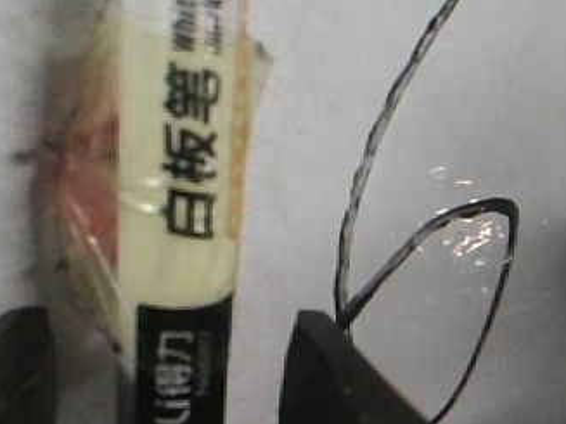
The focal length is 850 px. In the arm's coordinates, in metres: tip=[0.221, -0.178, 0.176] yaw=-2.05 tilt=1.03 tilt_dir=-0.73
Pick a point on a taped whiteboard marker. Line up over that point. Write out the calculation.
Taped whiteboard marker: pixel (186, 182)
Spot straight below the gripper: (174, 370)
Error right in the image ≈ -0.011 m
Error up in the image ≈ 0.012 m
Image right, in the arm's axes = (cos(yaw), sin(yaw)) = (cos(-2.05), sin(-2.05)) = (-0.461, -0.887)
Image up, in the arm's axes = (-sin(yaw), cos(yaw)) = (0.887, -0.461)
Move = error right * image right + error up * image up = -0.011 * (-0.461, -0.887) + 0.012 * (0.887, -0.461) = (0.016, 0.004) m
Target = tip + move = (0.221, -0.178) + (0.016, 0.004) = (0.237, -0.174) m
Distance to move = sqrt(0.016^2 + 0.004^2) = 0.016 m
Lined up already (within 0.02 m)? 0.016 < 0.02, so yes
